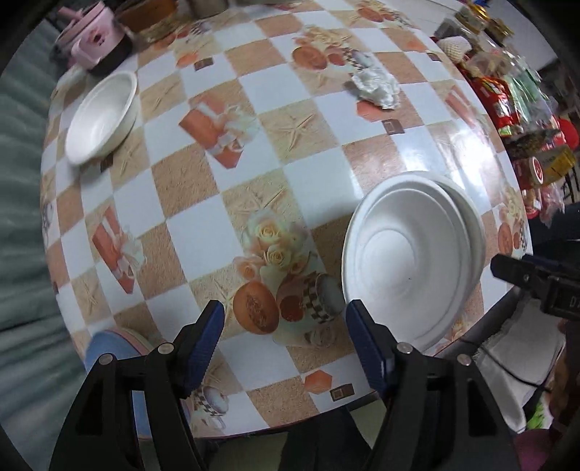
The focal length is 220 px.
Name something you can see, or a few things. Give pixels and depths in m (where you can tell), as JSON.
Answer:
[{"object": "white plate", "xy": [409, 253], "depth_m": 0.208}, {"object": "pink cup", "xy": [94, 47]}, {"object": "blue plate", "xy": [108, 348]}, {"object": "white bowl", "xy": [473, 221], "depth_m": 0.161}]

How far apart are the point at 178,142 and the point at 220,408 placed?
0.32m

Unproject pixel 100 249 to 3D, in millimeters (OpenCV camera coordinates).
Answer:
(-231, 4, 204)

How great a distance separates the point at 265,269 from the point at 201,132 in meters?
0.16

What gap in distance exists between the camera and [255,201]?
0.21 m

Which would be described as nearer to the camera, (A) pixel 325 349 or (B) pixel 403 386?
(B) pixel 403 386

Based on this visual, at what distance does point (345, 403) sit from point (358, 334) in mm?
197

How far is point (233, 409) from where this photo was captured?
0.21 m

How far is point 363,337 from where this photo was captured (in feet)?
0.28

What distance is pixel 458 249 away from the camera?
0.593 feet

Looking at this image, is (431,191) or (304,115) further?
(304,115)

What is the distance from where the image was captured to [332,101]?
0.21m

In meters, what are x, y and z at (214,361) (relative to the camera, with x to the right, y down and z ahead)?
(-0.079, 0.125, 0.211)

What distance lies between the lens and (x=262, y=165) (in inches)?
8.32

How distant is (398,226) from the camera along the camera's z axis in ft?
0.67

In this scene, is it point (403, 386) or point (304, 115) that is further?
point (304, 115)

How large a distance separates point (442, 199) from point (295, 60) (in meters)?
0.24

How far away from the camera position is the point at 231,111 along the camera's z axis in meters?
0.21
